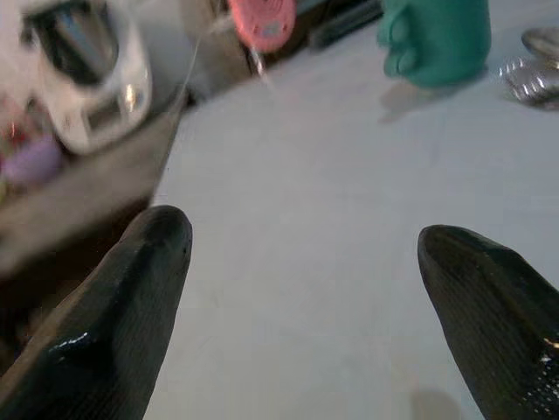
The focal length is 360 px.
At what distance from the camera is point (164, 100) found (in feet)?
2.879

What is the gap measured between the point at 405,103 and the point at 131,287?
0.318 m

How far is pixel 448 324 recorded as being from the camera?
0.084 metres

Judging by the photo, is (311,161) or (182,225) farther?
(311,161)

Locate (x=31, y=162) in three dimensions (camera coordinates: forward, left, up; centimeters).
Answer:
(82.7, 58.1, 10.6)

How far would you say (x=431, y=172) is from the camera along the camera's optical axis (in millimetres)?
229

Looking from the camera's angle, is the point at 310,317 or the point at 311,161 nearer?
the point at 310,317

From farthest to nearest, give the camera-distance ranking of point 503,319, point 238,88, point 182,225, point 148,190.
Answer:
point 238,88 > point 148,190 > point 182,225 > point 503,319

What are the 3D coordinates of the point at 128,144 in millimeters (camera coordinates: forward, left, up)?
(773, 329, 137)

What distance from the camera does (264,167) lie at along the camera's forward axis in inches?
14.04

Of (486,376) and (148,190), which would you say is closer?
(486,376)

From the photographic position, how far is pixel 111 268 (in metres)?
0.068

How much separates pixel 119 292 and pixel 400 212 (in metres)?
0.183

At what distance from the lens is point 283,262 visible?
0.227 meters

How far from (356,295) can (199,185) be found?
0.263 m

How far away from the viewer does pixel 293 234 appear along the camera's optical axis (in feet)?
0.804

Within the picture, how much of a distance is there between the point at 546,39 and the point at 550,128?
0.090 metres

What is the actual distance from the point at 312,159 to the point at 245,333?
0.179 metres

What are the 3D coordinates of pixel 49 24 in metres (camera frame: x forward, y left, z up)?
(0.783, 0.509, 0.407)

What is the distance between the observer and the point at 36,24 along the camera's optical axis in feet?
2.579

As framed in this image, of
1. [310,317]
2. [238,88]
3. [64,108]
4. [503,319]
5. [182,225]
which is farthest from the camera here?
[64,108]

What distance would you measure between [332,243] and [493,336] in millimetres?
153

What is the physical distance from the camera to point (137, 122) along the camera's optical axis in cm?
80.2
